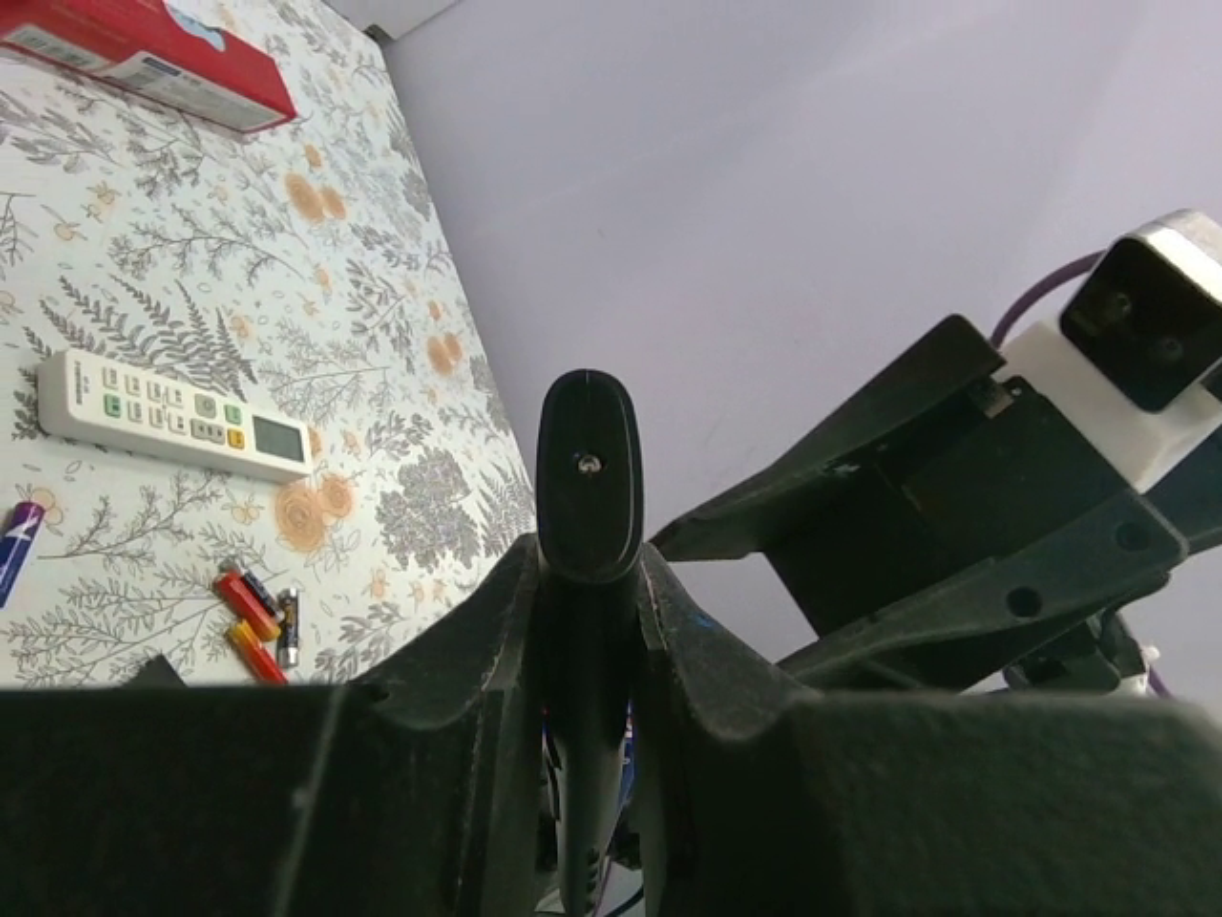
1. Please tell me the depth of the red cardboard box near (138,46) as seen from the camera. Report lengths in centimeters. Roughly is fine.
38 centimeters, roughly.
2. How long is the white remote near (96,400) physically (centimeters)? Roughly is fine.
around 15 centimeters
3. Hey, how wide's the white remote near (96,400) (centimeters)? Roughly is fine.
About 4 centimeters.
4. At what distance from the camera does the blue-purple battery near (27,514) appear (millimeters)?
It's about 290 millimeters away.
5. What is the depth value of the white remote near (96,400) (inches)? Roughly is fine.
The depth is 13 inches.
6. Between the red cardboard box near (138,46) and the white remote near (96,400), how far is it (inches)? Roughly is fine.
Somewhere around 8 inches.
